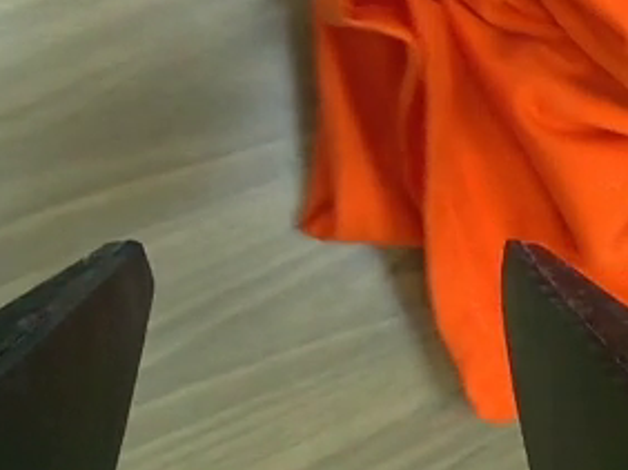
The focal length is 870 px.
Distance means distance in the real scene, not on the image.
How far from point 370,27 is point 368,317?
0.089m

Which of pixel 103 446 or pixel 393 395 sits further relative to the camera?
pixel 393 395

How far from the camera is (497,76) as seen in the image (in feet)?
0.671

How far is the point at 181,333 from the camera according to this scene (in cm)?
22.8

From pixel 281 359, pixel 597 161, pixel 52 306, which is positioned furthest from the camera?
pixel 281 359

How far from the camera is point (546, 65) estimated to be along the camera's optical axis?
8.15 inches

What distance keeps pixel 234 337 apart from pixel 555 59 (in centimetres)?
10.9

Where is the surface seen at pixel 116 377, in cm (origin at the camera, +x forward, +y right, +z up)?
(13.4, -2.9, -2.1)

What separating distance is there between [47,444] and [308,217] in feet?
0.420

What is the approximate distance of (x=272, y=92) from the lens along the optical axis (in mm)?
217

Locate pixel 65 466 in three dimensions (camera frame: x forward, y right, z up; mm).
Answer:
(112, -31, -29)

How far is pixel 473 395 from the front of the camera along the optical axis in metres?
0.242

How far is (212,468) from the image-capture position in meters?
0.242

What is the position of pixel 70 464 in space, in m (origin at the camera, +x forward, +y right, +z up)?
(0.114, -0.031, -0.029)

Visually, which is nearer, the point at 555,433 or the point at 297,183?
the point at 555,433

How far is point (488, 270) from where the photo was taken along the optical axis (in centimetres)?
23.0

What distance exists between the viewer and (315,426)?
248 millimetres

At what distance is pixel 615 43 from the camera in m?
0.194

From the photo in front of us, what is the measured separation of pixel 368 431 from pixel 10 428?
6.66 inches

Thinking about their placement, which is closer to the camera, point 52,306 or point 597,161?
point 52,306

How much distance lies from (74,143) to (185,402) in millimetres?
74

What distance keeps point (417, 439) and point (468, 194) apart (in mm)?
79

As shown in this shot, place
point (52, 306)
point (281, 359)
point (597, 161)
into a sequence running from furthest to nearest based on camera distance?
point (281, 359)
point (597, 161)
point (52, 306)
